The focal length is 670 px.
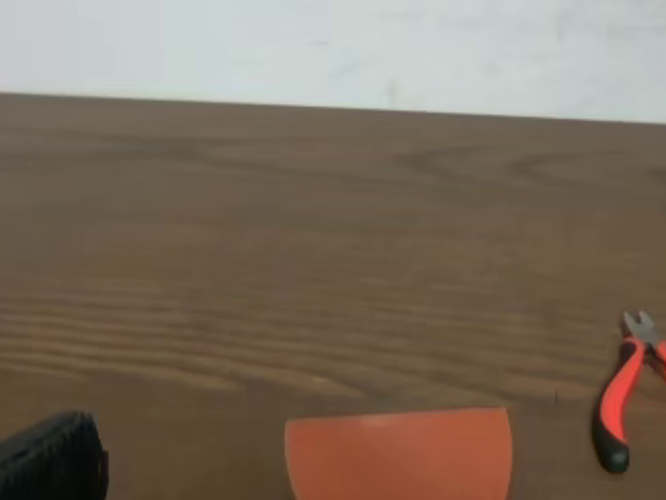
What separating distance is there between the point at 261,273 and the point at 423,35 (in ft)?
0.897

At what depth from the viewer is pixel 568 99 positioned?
562 mm

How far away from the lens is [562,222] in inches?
17.36

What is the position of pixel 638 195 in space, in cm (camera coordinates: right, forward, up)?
(22.5, 46.3, 4.0)

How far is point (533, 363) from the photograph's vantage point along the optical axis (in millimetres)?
335

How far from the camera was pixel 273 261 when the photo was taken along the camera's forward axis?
0.426 m

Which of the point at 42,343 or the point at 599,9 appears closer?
the point at 42,343

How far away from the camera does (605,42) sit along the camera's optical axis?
1.734ft

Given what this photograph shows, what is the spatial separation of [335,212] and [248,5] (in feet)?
0.744

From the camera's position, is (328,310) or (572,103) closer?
(328,310)

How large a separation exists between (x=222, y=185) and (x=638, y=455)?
342 mm

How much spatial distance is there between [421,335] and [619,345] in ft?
0.349

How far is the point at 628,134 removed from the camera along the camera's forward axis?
1.792ft

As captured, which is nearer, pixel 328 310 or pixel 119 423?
pixel 119 423

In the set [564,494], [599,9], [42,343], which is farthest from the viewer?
[599,9]

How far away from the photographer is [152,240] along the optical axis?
452 millimetres

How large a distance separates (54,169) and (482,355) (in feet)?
1.219

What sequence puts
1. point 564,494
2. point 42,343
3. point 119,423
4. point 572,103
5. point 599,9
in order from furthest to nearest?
point 572,103 → point 599,9 → point 42,343 → point 119,423 → point 564,494

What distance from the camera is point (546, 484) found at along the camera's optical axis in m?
0.277

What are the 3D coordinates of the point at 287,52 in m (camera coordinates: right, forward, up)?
(-0.038, 0.594, 0.175)

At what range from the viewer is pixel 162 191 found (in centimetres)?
50.5

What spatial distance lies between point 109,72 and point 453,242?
1.278 feet

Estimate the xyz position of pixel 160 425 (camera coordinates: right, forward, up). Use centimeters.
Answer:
(-7.7, 32.3, -8.0)
